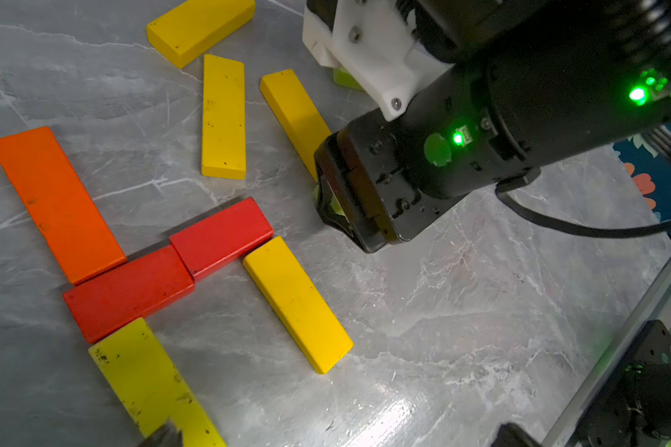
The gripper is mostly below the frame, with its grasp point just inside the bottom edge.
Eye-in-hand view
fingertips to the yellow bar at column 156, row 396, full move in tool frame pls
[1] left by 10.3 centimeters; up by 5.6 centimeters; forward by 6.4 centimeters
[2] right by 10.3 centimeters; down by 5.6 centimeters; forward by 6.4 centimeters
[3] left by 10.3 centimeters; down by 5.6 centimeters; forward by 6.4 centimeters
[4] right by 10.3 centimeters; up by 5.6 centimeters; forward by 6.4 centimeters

[3]

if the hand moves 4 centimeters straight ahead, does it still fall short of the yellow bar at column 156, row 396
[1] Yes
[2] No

[1]

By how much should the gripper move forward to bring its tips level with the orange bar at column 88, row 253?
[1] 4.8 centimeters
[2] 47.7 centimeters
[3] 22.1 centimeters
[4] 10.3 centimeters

[4]

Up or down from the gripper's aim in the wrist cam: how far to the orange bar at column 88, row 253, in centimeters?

up by 0.7 centimeters

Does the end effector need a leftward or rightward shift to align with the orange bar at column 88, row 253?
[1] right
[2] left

[2]

